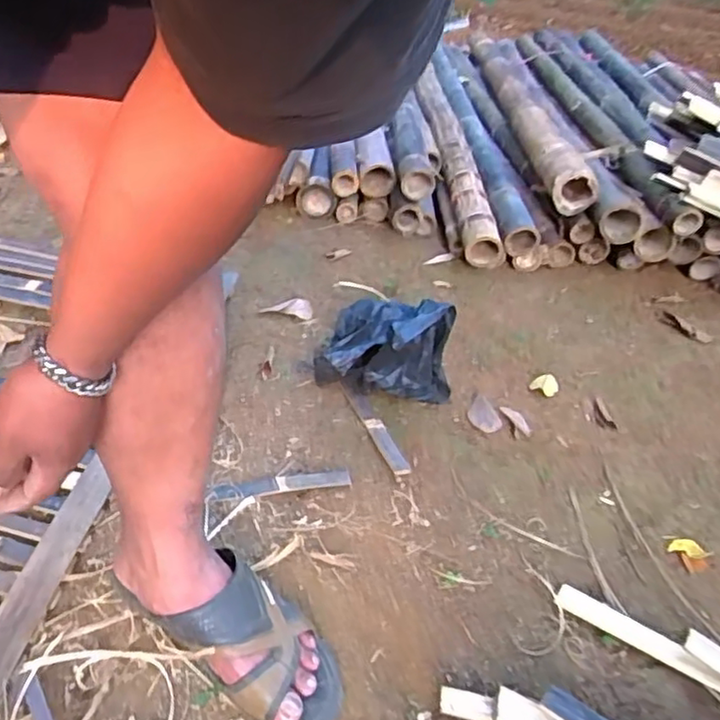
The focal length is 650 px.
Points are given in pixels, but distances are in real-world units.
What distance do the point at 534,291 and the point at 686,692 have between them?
3.117ft

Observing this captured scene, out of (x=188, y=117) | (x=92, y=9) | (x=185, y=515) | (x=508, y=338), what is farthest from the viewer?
(x=508, y=338)

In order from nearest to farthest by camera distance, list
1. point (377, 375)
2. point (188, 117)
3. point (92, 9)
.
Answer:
point (188, 117) → point (92, 9) → point (377, 375)

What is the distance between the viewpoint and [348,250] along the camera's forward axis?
1458 millimetres

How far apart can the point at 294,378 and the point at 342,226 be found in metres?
0.66

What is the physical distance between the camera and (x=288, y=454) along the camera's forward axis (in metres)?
0.88

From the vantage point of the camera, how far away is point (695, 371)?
4.457ft

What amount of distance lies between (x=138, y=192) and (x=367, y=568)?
1.799ft

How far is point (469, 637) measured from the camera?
0.70 metres

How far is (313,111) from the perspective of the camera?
10.95 inches

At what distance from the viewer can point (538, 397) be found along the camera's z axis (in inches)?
45.41

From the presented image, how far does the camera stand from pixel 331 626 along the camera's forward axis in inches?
26.55

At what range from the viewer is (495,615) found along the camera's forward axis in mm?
726

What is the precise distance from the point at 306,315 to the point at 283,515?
1.538ft

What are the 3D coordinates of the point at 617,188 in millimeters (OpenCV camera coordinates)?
(526, -359, 1490)

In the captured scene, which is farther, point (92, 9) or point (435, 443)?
point (435, 443)

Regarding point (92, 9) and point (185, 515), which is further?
point (185, 515)

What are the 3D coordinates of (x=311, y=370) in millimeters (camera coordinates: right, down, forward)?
(-86, 19, 1047)

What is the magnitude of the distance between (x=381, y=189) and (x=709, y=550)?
3.410 ft

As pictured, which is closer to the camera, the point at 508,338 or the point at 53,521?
the point at 53,521

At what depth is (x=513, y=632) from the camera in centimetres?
70.9

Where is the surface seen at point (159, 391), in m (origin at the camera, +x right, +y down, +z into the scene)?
(-0.162, 0.026, 0.498)

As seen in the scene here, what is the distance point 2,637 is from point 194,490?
23.2 centimetres
